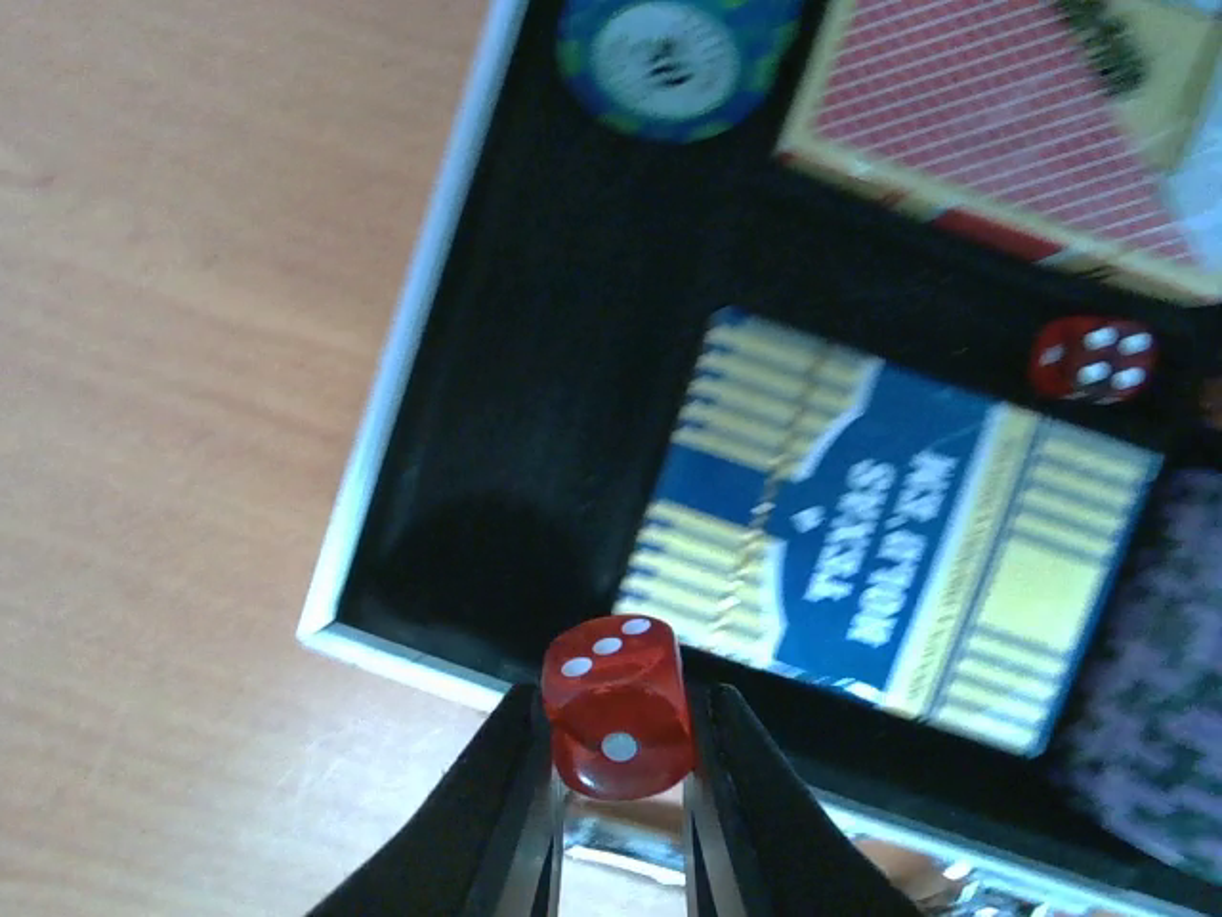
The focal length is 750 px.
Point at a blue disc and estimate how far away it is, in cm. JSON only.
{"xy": [676, 71], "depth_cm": 14.3}
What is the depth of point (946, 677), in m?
0.149
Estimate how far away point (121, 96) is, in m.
0.166
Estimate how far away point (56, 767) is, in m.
0.179
